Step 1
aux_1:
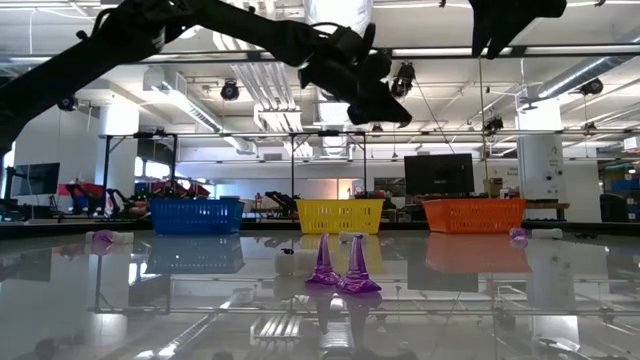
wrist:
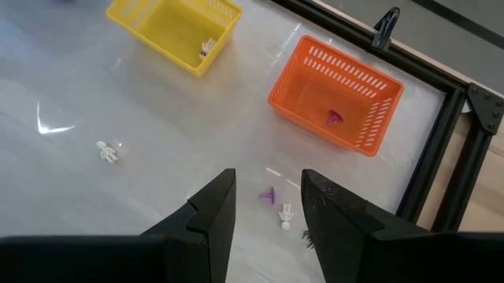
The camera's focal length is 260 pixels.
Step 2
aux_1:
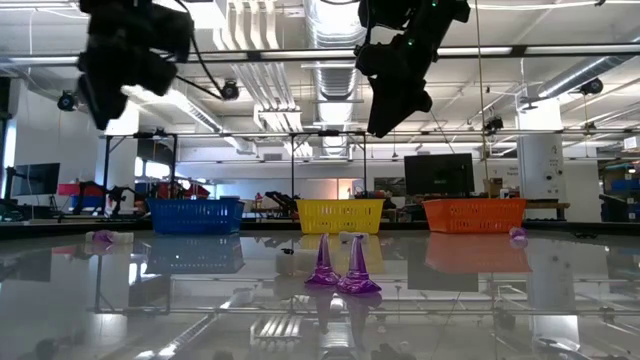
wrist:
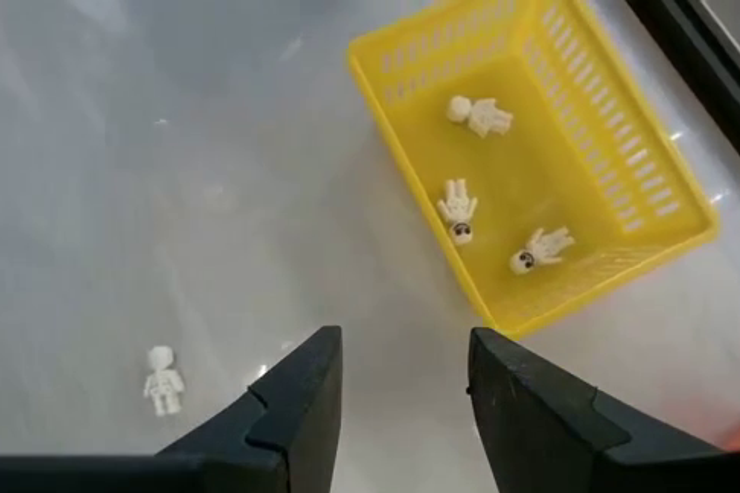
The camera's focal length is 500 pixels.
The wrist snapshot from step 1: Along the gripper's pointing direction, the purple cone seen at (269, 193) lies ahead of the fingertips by 21.4 cm.
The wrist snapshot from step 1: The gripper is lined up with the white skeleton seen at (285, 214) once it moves 3.8 cm to the right and 16.3 cm down.
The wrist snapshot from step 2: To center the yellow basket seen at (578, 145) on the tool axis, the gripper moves 10.1 cm to the right and 2.6 cm up.
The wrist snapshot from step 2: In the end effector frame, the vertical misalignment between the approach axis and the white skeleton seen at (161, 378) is 8.3 cm down.
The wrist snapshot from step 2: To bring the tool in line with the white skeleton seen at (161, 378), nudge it left.
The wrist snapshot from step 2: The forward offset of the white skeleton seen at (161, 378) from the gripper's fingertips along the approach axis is 11.8 cm.
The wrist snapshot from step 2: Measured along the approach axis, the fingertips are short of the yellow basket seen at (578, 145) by 17.6 cm.
